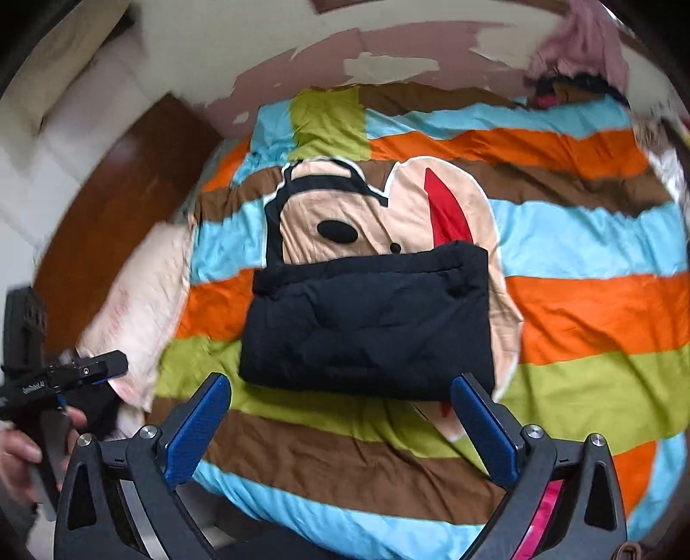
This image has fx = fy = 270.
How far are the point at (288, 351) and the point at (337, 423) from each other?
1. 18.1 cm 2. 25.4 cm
1. 18.1 cm
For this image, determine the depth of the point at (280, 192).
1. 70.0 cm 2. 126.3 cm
1. 70.0 cm
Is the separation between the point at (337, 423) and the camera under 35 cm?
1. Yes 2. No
2. No
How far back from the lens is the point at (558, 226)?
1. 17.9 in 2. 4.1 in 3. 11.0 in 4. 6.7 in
1. 17.9 in
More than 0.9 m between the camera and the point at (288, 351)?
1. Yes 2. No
2. No
